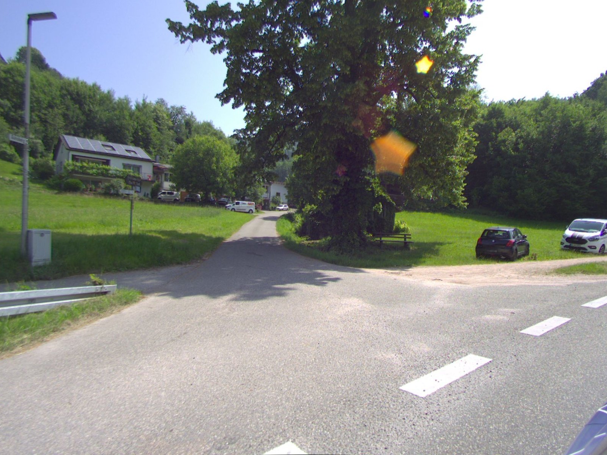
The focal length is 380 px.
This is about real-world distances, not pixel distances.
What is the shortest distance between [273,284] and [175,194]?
210ft

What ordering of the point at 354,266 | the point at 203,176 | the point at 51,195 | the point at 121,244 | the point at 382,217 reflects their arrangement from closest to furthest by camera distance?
the point at 121,244 → the point at 354,266 → the point at 382,217 → the point at 51,195 → the point at 203,176

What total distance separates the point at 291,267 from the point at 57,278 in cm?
628

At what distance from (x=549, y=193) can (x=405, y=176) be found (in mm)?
37008

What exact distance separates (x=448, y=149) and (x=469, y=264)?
5077mm

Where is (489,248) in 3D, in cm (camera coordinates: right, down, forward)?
(854, 90, 1716)

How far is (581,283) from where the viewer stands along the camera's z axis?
1006 centimetres

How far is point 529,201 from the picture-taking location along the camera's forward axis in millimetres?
48208

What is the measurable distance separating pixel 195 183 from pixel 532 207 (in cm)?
4942

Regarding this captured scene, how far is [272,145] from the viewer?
72.8 ft

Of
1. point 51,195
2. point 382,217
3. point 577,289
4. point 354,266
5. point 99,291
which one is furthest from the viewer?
point 51,195

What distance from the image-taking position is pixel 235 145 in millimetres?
22832

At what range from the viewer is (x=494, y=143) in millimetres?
53227

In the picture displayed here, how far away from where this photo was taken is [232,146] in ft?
75.2

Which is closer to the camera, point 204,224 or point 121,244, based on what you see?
point 121,244

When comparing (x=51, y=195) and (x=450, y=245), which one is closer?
(x=450, y=245)

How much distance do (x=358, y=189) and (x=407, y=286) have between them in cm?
1215

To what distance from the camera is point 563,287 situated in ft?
30.8

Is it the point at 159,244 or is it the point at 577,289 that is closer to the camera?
the point at 577,289

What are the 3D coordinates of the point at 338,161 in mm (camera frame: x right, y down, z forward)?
(1937, -3515, 20672)

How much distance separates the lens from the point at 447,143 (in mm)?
17974

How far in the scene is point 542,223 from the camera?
4469 centimetres

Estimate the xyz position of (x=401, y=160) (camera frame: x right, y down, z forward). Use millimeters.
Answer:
(5900, -3926, 22656)
